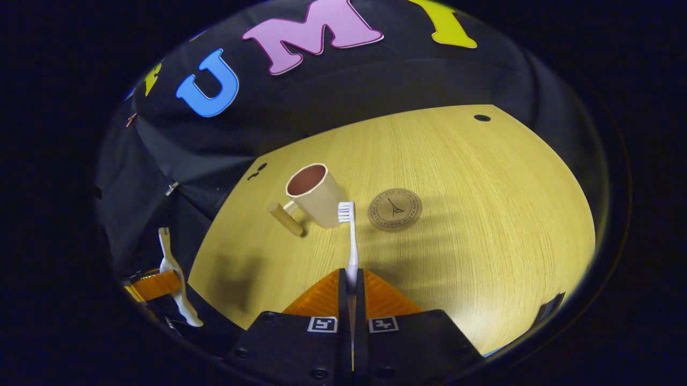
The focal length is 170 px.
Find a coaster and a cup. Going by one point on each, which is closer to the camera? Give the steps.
Coaster: at (395, 209), depth ≈ 28.8 cm
Cup: at (314, 195), depth ≈ 26.1 cm
Comparison: 26.1 < 28.8
Closer to the camera: cup
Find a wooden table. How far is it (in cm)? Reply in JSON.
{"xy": [483, 214], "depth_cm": 20.1}
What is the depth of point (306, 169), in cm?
29.5
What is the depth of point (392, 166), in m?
0.368
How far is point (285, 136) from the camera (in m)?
0.649
